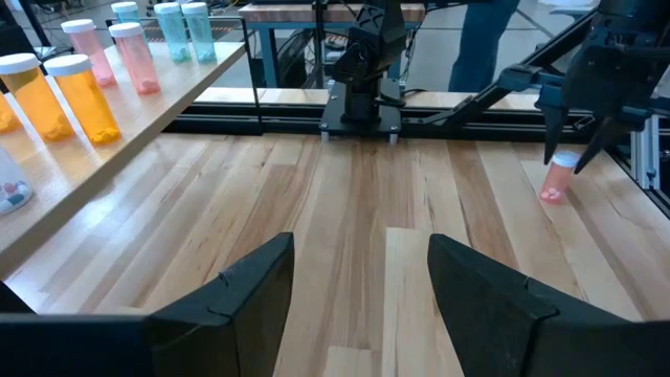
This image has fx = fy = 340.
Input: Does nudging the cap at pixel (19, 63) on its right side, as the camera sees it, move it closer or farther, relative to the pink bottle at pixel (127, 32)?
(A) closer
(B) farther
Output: B
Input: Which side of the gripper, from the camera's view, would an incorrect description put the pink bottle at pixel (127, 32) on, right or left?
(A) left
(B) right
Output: B
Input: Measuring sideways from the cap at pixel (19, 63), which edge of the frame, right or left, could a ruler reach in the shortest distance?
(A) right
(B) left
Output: B
